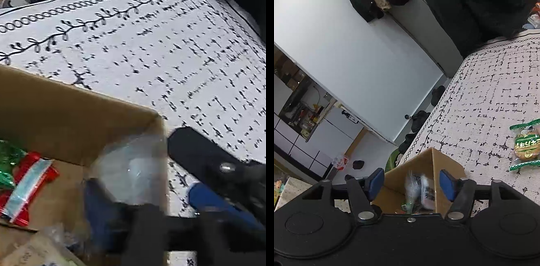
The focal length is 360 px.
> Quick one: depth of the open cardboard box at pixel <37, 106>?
9.8 inches
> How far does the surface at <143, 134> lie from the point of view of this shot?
10.7 inches
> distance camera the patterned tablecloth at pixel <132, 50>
17.4 inches
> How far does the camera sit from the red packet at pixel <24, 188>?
10.0 inches
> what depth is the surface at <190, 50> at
19.6 inches
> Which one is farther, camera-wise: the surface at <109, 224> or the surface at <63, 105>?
The surface at <63, 105>
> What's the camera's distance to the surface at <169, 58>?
18.4 inches
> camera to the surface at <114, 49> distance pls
16.7 inches
